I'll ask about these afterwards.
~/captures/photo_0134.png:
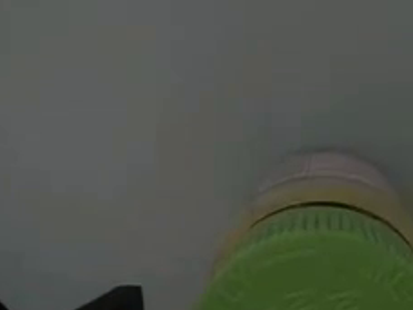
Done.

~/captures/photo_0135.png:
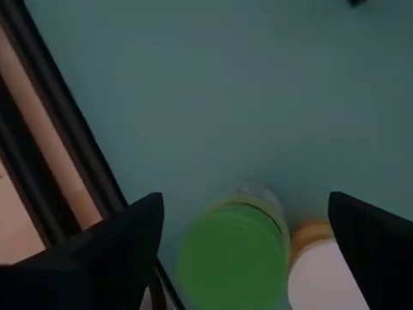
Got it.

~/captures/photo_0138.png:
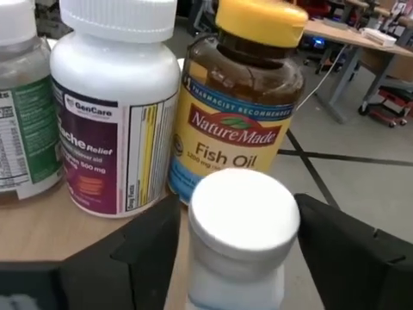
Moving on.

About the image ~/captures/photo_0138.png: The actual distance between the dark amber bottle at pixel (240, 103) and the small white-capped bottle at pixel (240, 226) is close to 0.079 m.
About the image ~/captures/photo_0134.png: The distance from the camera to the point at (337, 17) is 0.177 m.
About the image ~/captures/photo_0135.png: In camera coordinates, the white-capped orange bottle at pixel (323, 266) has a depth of 0.149 m.
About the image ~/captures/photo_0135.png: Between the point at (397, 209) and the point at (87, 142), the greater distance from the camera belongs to the point at (87, 142).
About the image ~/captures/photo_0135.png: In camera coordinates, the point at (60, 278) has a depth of 0.051 m.
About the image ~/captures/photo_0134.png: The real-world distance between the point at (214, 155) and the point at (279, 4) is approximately 0.049 m.
